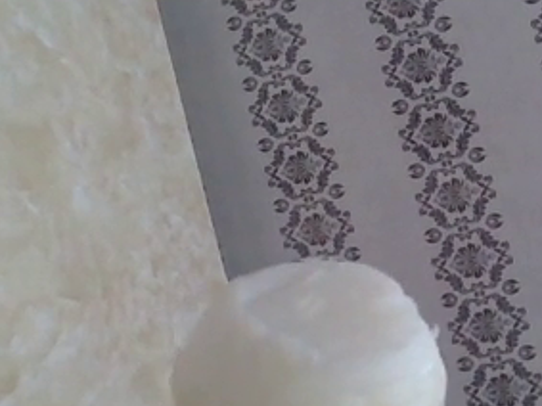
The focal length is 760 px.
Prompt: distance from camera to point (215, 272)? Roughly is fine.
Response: The camera is 26 in from point (215, 272).

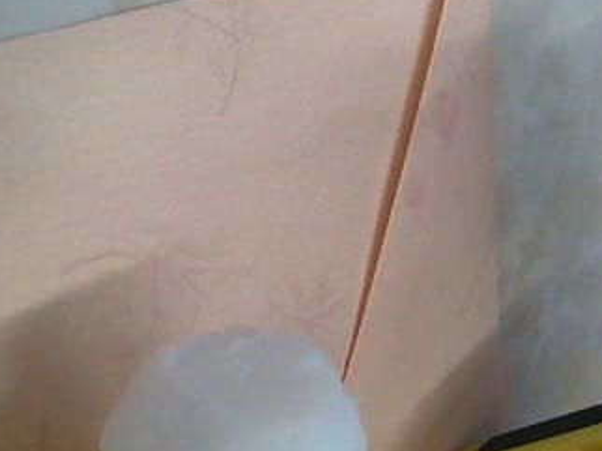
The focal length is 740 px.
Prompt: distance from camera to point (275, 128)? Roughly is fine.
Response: The camera is 4 in from point (275, 128).

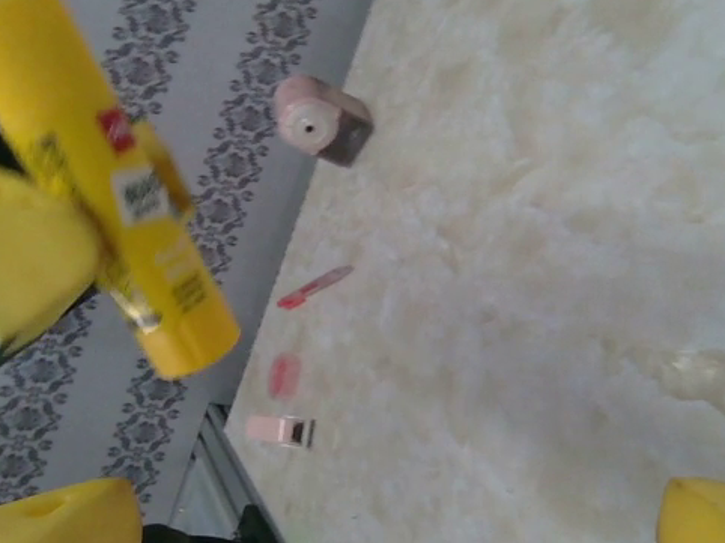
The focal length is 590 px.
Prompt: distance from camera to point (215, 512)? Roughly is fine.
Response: The camera is 27 in from point (215, 512).

